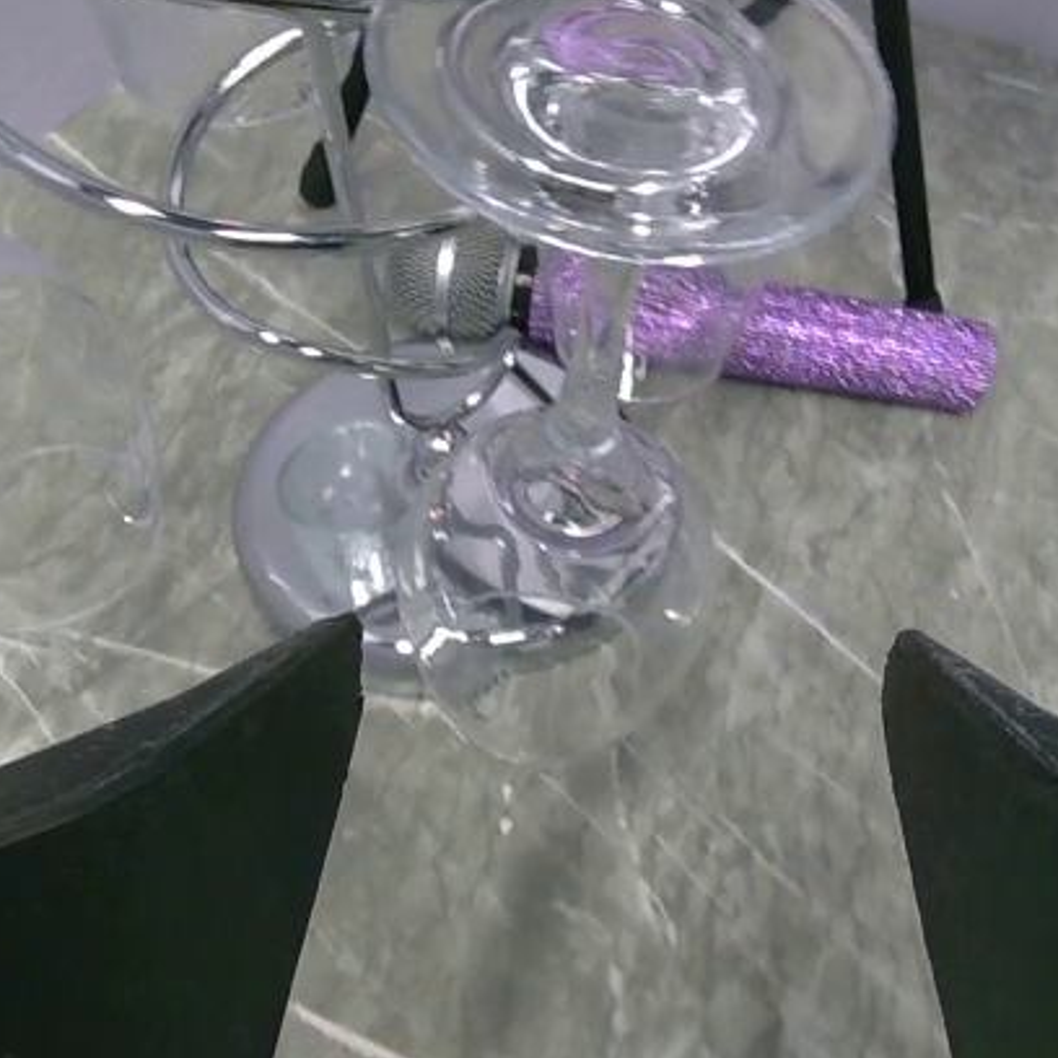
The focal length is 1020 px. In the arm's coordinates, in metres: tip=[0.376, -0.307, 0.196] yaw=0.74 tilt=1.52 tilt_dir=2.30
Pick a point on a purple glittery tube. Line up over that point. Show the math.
Purple glittery tube: at (810, 340)
Where the gripper would land: (606, 956)
Error right in the picture ~ 0.070 m
Error up in the picture ~ 0.220 m
Picture right, in the arm's axes = (cos(yaw), sin(yaw)) = (cos(0.74), sin(0.74)) = (0.738, 0.674)
Picture up, in the arm's axes = (-sin(yaw), cos(yaw)) = (-0.674, 0.738)
Move = error right * picture right + error up * picture up = 0.070 * (0.738, 0.674) + 0.220 * (-0.674, 0.738) = (-0.097, 0.210) m
New position = tip + move = (0.376, -0.307) + (-0.097, 0.210) = (0.279, -0.097) m
Length of the move = sqrt((-0.097)**2 + 0.210**2) = 0.231 m
Already lined up (within 0.02 m)? 0.231 >= 0.02, so no
